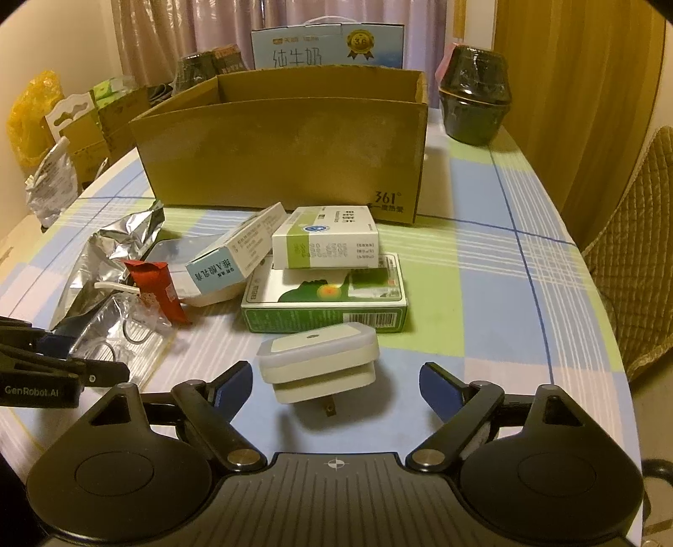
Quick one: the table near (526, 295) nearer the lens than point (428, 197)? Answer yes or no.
yes
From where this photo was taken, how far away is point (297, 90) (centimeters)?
It's 40.5 cm away.
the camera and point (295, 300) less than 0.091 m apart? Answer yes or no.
no
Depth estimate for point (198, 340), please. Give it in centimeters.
Estimated at 22.8 cm.
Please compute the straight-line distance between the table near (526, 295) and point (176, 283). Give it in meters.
They're about 0.302 m apart.
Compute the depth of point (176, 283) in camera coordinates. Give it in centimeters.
Close to 23.3 cm.
